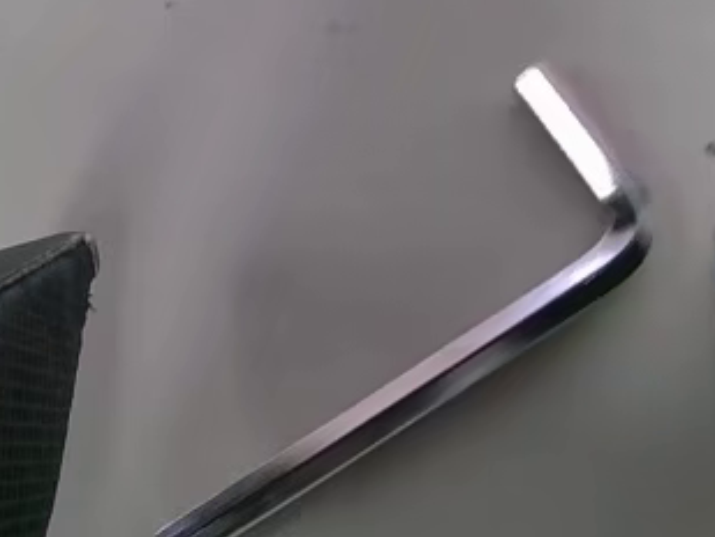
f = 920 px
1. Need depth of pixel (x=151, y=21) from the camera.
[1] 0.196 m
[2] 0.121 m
[2]
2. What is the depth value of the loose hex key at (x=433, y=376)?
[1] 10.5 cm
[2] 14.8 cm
[1]
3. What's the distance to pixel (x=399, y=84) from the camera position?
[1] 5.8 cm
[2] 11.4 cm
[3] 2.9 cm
[2]
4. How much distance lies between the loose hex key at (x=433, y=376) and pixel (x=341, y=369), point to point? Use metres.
0.011 m
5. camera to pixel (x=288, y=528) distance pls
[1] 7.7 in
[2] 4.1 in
[2]
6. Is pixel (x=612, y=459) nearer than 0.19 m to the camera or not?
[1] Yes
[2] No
[1]
